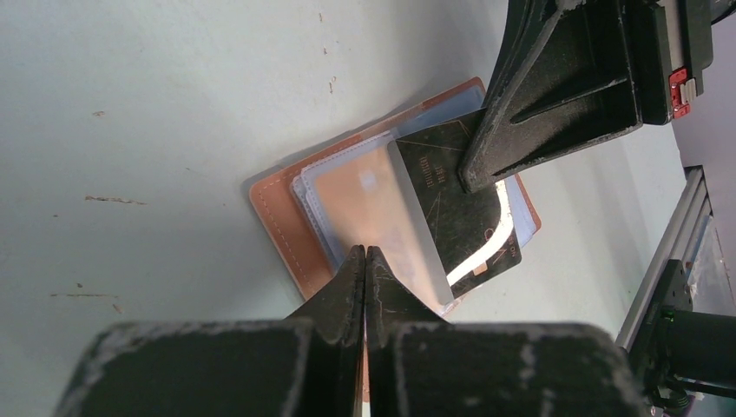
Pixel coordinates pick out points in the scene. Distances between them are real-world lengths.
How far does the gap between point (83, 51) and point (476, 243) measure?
174 mm

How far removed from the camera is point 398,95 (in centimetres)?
19.0

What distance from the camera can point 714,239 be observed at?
21.45 inches

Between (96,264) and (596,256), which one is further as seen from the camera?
(596,256)

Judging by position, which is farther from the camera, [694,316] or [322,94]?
[694,316]

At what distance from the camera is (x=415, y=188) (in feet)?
0.58

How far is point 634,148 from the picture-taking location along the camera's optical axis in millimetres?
391

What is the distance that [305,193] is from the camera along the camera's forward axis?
0.15 metres

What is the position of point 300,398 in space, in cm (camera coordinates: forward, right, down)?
(3.2, -0.6, 1.6)

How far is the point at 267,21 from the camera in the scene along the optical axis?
15.0 centimetres

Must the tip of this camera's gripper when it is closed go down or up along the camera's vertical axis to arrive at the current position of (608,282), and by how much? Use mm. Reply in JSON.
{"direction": "down", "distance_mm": 46}

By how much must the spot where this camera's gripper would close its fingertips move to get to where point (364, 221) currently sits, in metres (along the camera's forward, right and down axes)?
(0.013, -0.001, -0.013)

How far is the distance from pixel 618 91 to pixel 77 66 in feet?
0.68

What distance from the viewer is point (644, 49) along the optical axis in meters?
0.15

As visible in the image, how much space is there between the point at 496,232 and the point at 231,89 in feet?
0.46

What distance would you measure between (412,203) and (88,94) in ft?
0.42

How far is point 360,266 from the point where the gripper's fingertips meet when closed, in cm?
3.0

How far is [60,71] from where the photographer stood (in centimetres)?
10.9

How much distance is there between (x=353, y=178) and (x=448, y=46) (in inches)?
4.46

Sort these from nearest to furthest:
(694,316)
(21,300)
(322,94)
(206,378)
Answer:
(206,378), (21,300), (322,94), (694,316)

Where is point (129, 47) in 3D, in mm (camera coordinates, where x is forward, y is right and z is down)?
(120, -78, -53)

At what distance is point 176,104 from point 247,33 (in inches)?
1.63

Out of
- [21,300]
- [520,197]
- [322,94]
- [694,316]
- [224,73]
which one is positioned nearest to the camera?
[21,300]

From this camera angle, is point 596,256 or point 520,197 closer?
point 520,197

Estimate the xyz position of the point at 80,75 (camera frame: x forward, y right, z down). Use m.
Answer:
(0.111, -0.087, -0.041)

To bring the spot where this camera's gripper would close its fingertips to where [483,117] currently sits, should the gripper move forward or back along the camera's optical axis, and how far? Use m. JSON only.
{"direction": "forward", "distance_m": 0.029}

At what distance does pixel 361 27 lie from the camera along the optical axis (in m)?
0.18
